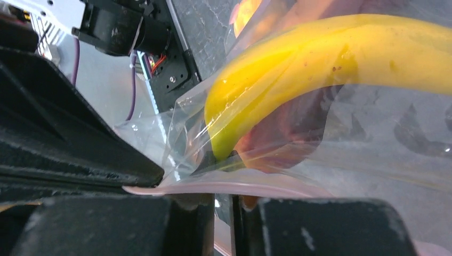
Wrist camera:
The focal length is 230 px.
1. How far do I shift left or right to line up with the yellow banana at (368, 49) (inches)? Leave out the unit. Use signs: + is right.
2.5
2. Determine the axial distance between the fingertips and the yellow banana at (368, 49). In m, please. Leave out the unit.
0.009
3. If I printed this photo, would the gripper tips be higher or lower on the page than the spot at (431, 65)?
lower
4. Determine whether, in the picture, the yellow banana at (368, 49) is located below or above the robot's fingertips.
above
